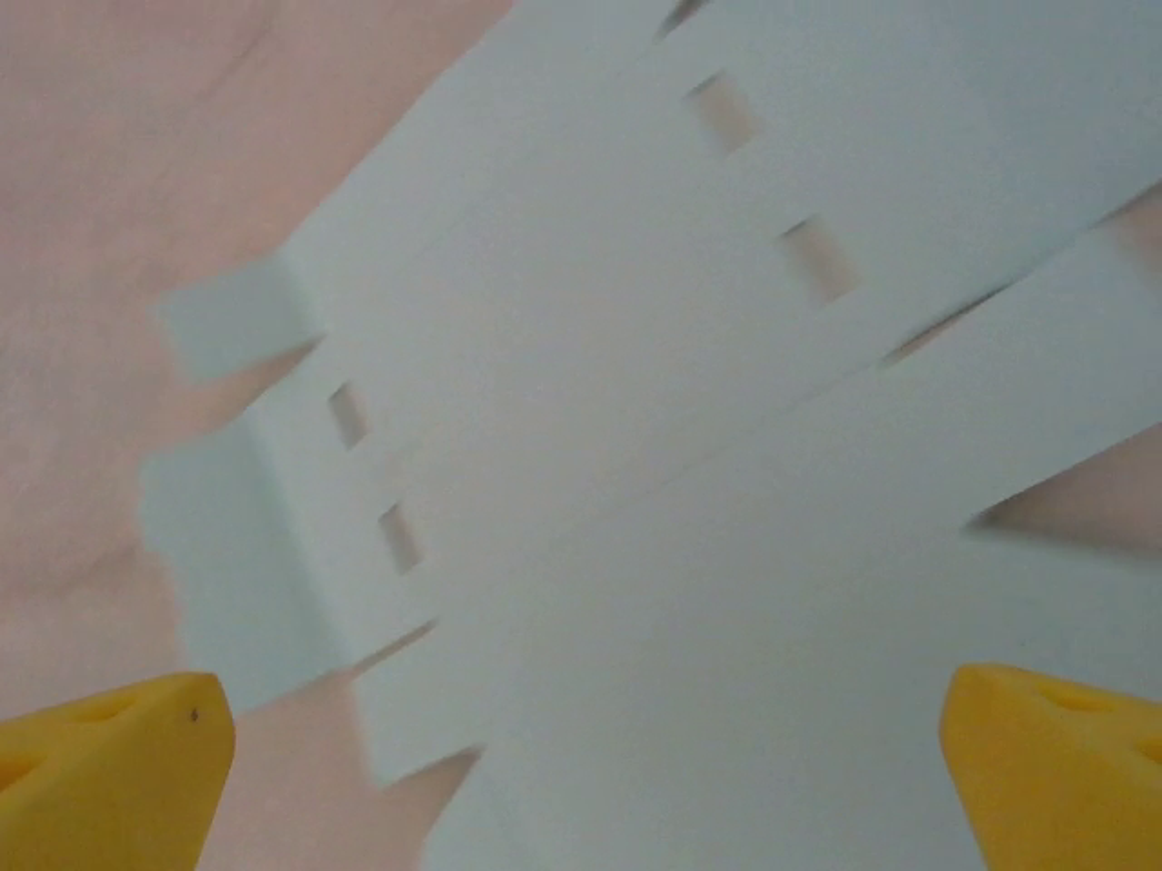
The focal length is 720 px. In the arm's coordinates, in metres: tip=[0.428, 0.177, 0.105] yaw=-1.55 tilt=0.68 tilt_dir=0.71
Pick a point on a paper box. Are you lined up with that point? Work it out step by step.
Paper box: pixel (727, 438)
Where the gripper would land, going straight down: (751, 596)
Offset right in the picture ≈ -0.004 m
Offset up in the picture ≈ 0.038 m
Picture right, in the arm's axes = (cos(yaw), sin(yaw)) = (cos(-1.55), sin(-1.55)) = (0.021, -1.000)
Picture up, in the arm's axes = (-sin(yaw), cos(yaw)) = (1.000, 0.021)
Move = offset right × picture right + offset up × picture up = -0.004 × (0.021, -1.000) + 0.038 × (1.000, 0.021) = (0.038, 0.005) m
New position = tip + move = (0.428, 0.177) + (0.038, 0.005) = (0.466, 0.182) m
Distance to move = √(0.038² + 0.005²) = 0.038 m
Lined up (within 0.02 m)? 0.038 ≥ 0.02, so no
